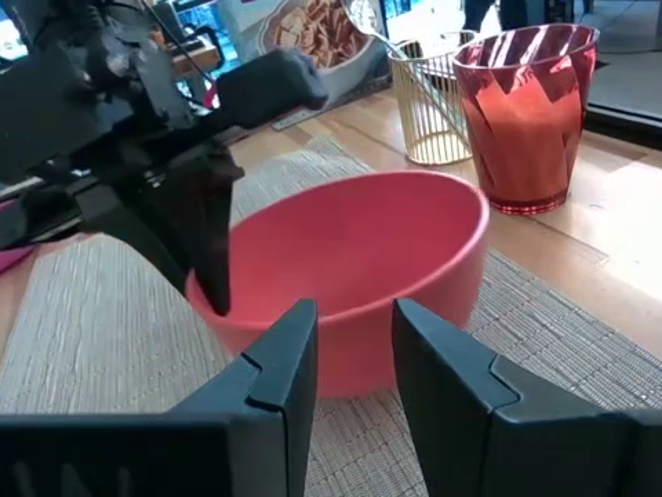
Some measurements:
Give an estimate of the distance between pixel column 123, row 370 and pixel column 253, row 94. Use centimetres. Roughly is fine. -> 22
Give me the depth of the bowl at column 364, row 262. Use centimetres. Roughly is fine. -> 29
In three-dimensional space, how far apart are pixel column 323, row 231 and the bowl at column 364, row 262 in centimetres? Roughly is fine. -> 3
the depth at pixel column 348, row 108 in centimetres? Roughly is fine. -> 66
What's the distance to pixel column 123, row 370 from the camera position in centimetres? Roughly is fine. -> 31
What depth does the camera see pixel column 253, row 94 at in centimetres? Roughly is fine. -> 20
